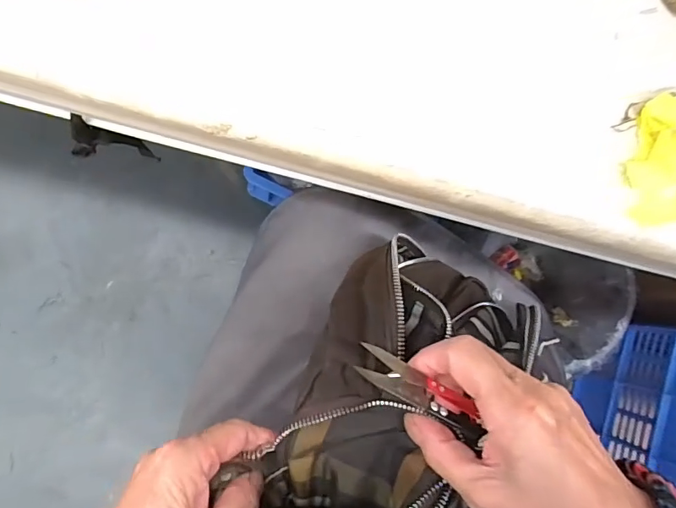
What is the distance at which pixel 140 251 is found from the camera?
0.899m

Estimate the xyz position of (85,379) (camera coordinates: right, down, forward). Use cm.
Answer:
(-47.0, 23.2, 86.5)

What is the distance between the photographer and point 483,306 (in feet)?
1.306

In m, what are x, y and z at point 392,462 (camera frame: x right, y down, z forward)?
(0.030, 0.117, 0.277)

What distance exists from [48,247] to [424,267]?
2.584 feet

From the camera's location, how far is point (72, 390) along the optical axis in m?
0.857

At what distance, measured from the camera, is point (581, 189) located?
11.33 inches

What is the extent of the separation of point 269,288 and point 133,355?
0.640 m

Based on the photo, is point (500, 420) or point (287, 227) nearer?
point (500, 420)

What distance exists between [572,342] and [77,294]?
833 mm

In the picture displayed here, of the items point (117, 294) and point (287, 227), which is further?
point (117, 294)

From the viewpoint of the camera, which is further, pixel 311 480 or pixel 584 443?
pixel 311 480

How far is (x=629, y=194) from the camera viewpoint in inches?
11.31

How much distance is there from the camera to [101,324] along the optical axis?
85.7 cm

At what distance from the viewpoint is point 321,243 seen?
1.230ft

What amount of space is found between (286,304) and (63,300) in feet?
2.192

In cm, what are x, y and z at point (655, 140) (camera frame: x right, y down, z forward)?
(18.1, -6.5, 29.1)

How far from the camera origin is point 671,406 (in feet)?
2.089

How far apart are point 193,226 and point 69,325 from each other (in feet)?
0.943

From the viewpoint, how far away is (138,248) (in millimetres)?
900

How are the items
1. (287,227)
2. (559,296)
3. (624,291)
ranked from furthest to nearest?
(559,296)
(624,291)
(287,227)

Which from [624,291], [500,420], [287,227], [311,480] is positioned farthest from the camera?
[624,291]

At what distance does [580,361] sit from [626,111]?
0.513 metres
